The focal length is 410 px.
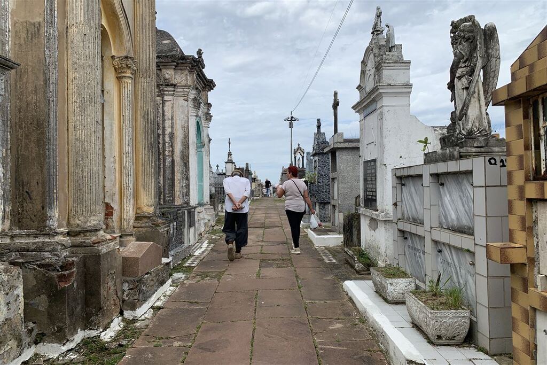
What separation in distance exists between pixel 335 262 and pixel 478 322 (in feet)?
13.3

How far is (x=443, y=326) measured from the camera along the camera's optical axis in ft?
9.72

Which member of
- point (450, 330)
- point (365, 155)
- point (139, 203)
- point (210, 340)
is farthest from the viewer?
point (365, 155)

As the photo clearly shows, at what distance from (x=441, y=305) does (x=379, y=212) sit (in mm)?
3065

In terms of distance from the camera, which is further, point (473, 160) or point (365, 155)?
point (365, 155)

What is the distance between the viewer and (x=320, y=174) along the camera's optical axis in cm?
1245

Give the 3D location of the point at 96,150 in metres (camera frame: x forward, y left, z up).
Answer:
(3.92, 1.71, 0.30)

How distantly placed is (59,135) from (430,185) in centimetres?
344

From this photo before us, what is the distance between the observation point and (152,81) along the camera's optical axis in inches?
230

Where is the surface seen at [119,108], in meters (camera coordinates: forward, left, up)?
(5.29, 2.01, 0.97)

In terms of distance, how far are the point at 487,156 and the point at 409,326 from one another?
5.06ft

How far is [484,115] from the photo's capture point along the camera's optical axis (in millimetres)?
4031

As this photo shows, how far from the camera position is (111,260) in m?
4.00

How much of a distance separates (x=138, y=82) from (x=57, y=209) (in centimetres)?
268

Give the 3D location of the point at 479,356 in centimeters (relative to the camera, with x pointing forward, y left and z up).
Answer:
(277, -140, -119)

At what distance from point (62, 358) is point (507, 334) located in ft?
11.2

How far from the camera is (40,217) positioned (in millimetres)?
3471

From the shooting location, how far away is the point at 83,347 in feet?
11.5

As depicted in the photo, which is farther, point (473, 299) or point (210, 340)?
point (210, 340)

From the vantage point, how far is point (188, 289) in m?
5.38

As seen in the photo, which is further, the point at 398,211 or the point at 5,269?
the point at 398,211

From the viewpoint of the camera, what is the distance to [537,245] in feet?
7.39

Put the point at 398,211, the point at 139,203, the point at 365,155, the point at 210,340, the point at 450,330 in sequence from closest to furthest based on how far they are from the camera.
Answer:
the point at 450,330 → the point at 210,340 → the point at 398,211 → the point at 139,203 → the point at 365,155
